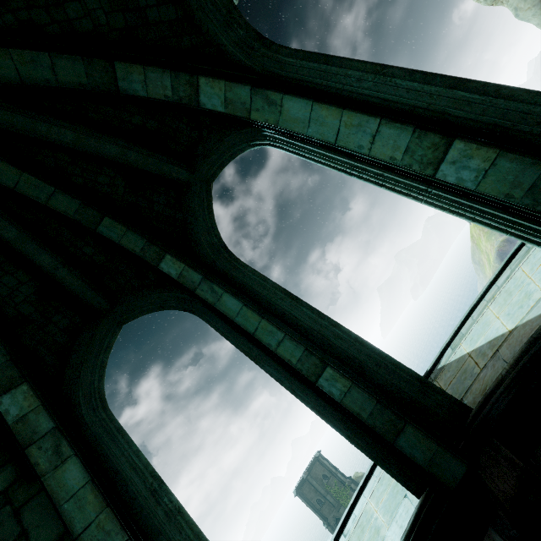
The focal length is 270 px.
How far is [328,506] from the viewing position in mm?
38781

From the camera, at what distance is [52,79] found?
4012mm

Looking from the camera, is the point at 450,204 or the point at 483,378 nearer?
the point at 450,204

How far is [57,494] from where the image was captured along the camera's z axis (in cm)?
348

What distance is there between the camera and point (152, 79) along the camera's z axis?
161 inches

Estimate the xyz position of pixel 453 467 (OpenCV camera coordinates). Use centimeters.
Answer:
(219, 236, 324)

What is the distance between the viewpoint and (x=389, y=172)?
3.54 metres

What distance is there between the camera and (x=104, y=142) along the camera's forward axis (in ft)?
16.0

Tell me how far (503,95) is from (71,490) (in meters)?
6.66

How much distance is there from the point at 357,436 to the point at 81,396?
4.51m

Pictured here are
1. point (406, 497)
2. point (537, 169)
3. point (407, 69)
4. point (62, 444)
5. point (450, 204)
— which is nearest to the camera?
point (537, 169)

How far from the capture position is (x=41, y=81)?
3.99 metres

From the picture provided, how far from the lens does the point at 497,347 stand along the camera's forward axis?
13.7 ft

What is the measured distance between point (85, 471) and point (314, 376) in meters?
3.42

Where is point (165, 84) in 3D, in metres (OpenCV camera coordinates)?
(-1.60, -2.82, 4.11)

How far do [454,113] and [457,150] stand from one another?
14.9 inches

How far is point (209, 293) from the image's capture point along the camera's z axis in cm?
489

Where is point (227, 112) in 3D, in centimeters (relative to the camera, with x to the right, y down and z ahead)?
(-64, -237, 406)

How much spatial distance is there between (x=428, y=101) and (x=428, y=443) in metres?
3.99

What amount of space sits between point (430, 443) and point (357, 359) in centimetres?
127

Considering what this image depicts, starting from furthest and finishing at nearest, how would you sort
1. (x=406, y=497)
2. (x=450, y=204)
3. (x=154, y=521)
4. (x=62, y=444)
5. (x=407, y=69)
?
(x=406, y=497), (x=62, y=444), (x=154, y=521), (x=450, y=204), (x=407, y=69)

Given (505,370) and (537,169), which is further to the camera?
(505,370)

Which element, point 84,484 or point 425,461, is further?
point 84,484
